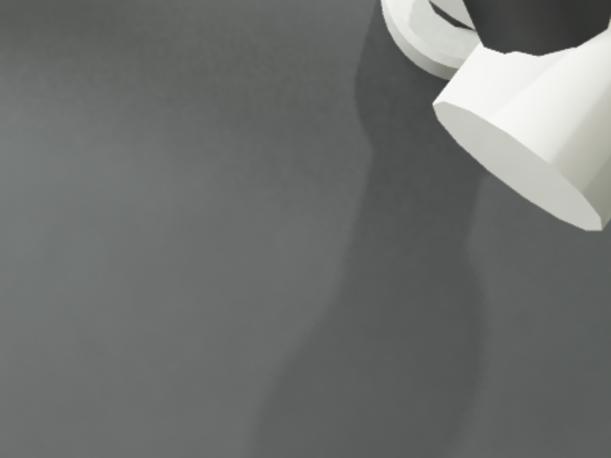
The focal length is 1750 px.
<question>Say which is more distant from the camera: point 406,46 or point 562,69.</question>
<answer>point 406,46</answer>
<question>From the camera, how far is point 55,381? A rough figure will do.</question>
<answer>83 cm</answer>
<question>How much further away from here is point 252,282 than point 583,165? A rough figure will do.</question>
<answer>32 cm</answer>
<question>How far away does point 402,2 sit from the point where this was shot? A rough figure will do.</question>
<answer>82 cm</answer>
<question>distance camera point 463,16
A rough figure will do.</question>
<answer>75 cm</answer>
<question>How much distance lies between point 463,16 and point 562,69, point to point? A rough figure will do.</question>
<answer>23 cm</answer>
